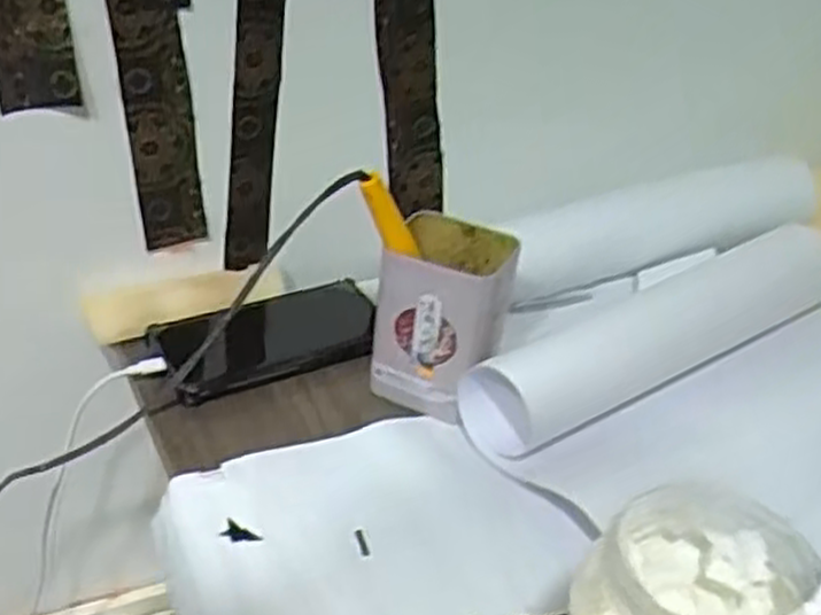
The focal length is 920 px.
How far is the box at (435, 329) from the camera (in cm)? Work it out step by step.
Opposite edges: (461, 220), (408, 409)
Physical span ≈ 12.6 cm
Span in pixels = √((461 - 408)² + (409 - 220)²) = 196 px
Depth = focal length · physical span / span in pixels = 920 · 12.6 / 196 = 59.1 cm
